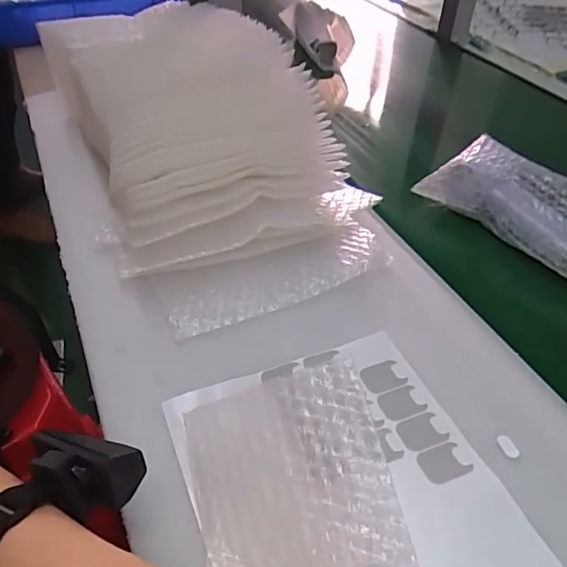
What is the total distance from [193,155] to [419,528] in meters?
0.349

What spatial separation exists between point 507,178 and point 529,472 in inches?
11.77

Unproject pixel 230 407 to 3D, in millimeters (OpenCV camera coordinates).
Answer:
(-35, 83, 341)

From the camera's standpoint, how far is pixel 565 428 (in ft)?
1.220

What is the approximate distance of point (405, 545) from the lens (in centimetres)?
27.7

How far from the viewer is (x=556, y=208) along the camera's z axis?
0.510m

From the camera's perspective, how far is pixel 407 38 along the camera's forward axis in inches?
42.77

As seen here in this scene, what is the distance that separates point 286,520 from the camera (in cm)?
30.0

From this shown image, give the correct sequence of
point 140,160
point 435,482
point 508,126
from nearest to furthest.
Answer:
1. point 435,482
2. point 140,160
3. point 508,126

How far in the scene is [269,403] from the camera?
0.331 m

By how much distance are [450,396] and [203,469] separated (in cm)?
19.3

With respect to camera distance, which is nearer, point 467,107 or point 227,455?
point 227,455

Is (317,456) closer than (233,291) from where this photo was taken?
Yes

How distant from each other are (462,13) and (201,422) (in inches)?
36.06

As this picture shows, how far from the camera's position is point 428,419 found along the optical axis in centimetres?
38.7

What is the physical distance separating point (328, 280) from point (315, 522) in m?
0.233

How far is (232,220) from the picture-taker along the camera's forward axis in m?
0.473

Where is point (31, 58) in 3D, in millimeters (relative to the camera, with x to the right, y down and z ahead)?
(-468, -415, 951)

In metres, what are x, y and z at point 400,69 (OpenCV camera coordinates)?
(0.230, -0.426, 1.089)

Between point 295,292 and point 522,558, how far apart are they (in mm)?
257

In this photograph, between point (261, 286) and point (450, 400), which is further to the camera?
point (261, 286)

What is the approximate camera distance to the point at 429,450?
0.367 metres

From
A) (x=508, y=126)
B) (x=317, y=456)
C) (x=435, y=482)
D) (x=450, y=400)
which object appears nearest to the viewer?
(x=317, y=456)
